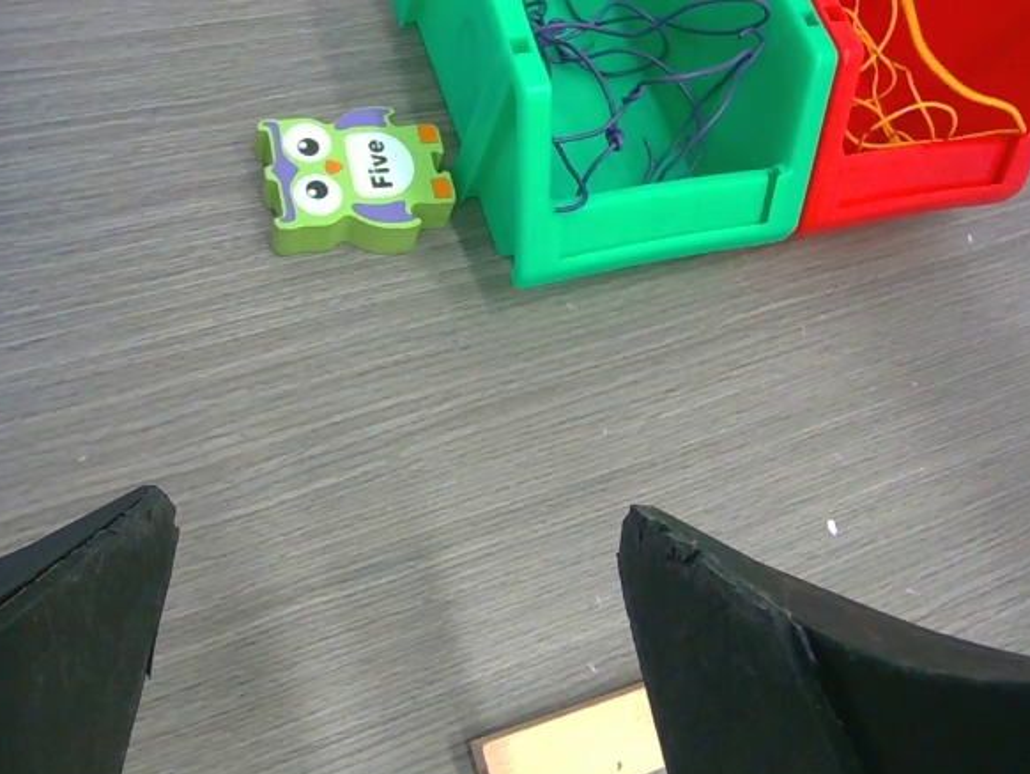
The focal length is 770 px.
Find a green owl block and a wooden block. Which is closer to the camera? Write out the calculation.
Green owl block: at (356, 178), depth ≈ 28.2 cm
Wooden block: at (579, 751), depth ≈ 23.4 cm
Compare the depths: 23.4 < 28.2
Closer to the camera: wooden block
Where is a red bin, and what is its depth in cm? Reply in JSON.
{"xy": [1002, 45], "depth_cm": 31.5}
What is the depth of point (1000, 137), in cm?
31.0
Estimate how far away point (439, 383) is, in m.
0.28
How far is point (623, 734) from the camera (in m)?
0.24
